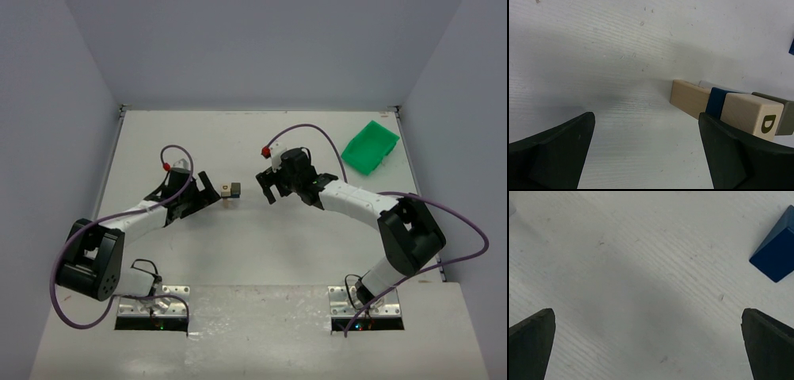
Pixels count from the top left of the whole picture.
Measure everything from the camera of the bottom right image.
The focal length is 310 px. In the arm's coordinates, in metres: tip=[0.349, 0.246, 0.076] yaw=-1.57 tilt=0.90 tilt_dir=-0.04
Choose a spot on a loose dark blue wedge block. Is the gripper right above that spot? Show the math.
Loose dark blue wedge block: pixel (784, 243)
Where the gripper would land: (645, 298)
Error right in the image ≈ 0.098 m
Error up in the image ≈ 0.041 m
Image right, in the arm's axes = (cos(yaw), sin(yaw)) = (cos(-1.57), sin(-1.57)) = (0.001, -1.000)
Image up, in the arm's axes = (-sin(yaw), cos(yaw)) = (1.000, 0.001)
Move = error right * image right + error up * image up = 0.098 * (0.001, -1.000) + 0.041 * (1.000, 0.001) = (0.041, -0.098) m
Target = tip + move = (0.349, 0.246) + (0.041, -0.098) = (0.390, 0.148) m
Length of the move = sqrt(0.041^2 + (-0.098)^2) = 0.106 m
Lined up (within 0.02 m)? 0.106 >= 0.02, so no
